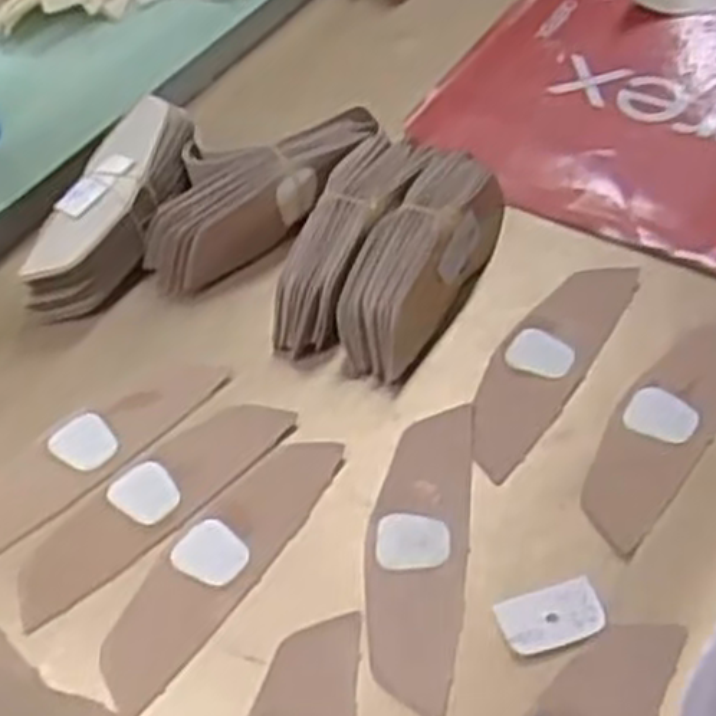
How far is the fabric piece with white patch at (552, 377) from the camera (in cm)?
69.0
